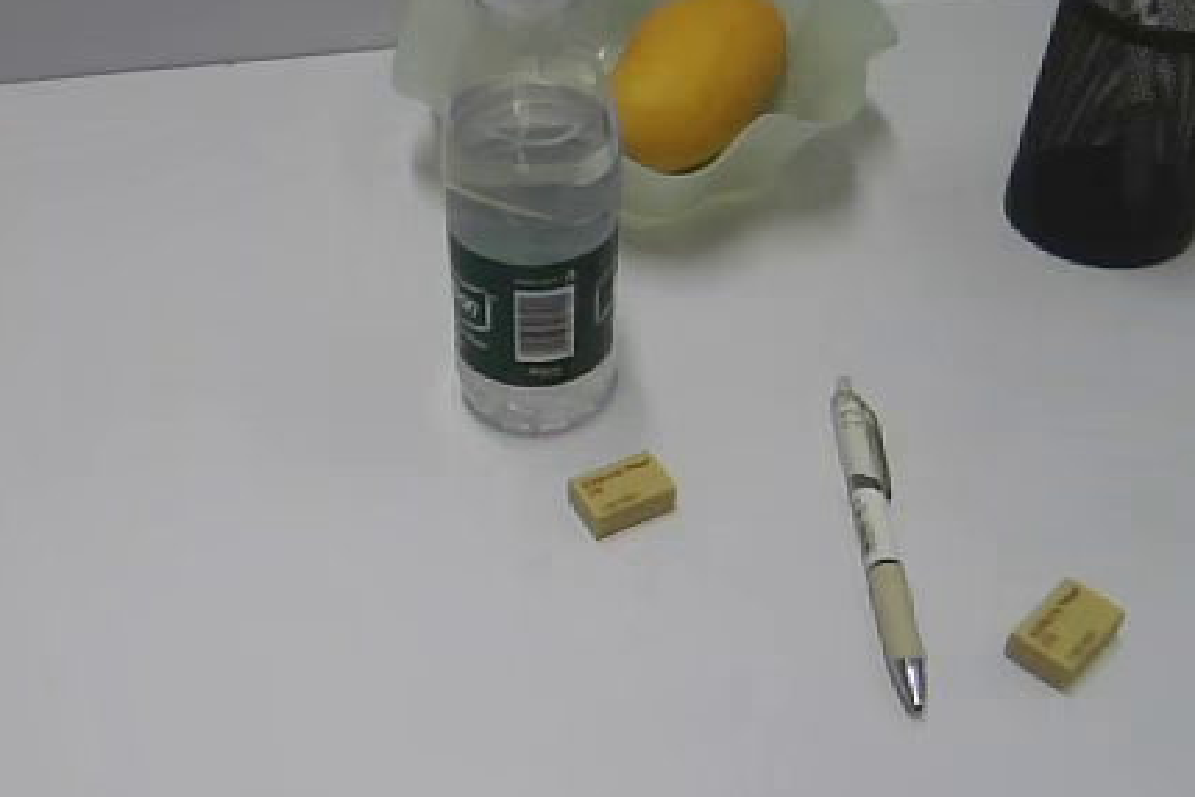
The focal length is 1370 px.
> Suppose a robot labels objects in order along a horizontal pass, and the cream-grip pen at (x=856, y=427) gets a later label than the eraser at (x=1073, y=622). Did it start at the right or left?
Options: left | right
right
> Which side of the eraser at (x=1073, y=622), left or right from the camera's view, can a gripper come in from sideways with no risk of bumping the cream-grip pen at (x=856, y=427)?
Options: left | right
right
> Reading the image line by line, starting at the top like a page of text, which of the cream-grip pen at (x=856, y=427) or the eraser at (x=1073, y=622) comes earlier?
Options: the eraser | the cream-grip pen
the cream-grip pen
